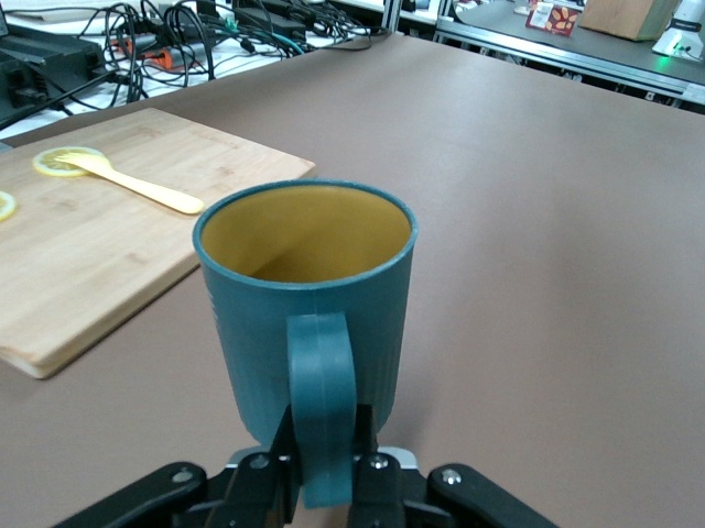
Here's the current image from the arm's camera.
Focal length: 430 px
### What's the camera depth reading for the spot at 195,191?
~39.7 centimeters

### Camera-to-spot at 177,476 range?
~10.8 centimeters

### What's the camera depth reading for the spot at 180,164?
~43.1 centimeters

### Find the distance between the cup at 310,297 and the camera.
~12.6 centimeters

